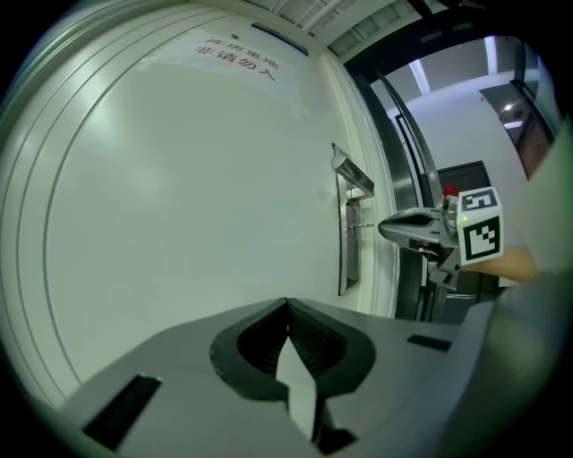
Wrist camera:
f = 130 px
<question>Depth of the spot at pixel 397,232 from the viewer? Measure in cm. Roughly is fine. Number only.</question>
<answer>18</answer>
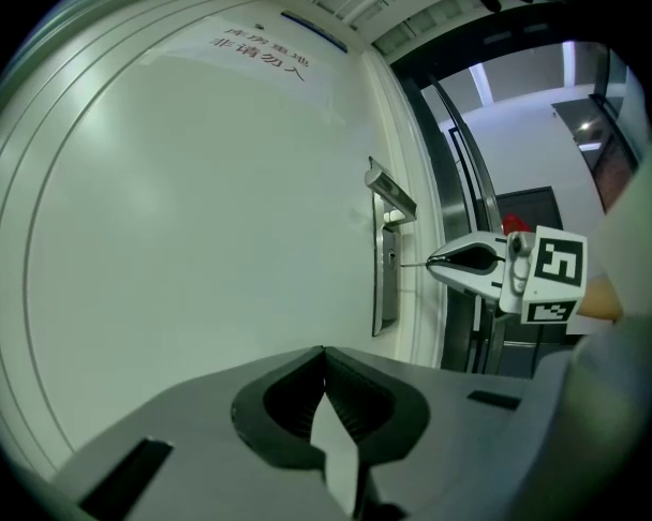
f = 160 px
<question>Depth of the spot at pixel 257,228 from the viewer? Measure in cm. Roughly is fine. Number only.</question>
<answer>15</answer>
